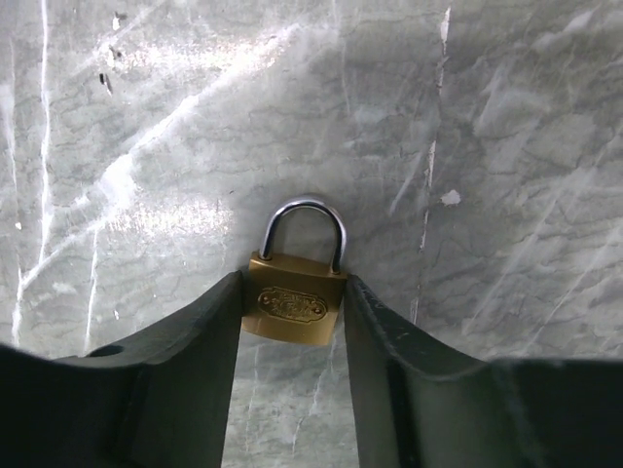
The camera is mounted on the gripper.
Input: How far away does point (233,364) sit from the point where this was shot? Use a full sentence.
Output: The distance between the lens and point (233,364) is 12.8 cm.
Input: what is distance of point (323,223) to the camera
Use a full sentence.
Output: The estimated depth of point (323,223) from the camera is 14.3 cm.
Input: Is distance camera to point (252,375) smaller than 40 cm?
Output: Yes.
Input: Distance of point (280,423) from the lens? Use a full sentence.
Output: The camera is separated from point (280,423) by 18.0 cm.
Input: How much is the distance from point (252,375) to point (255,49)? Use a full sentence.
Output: distance from point (252,375) to point (255,49) is roughly 13.2 cm
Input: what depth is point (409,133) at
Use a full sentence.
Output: Point (409,133) appears at a camera distance of 13.1 cm.
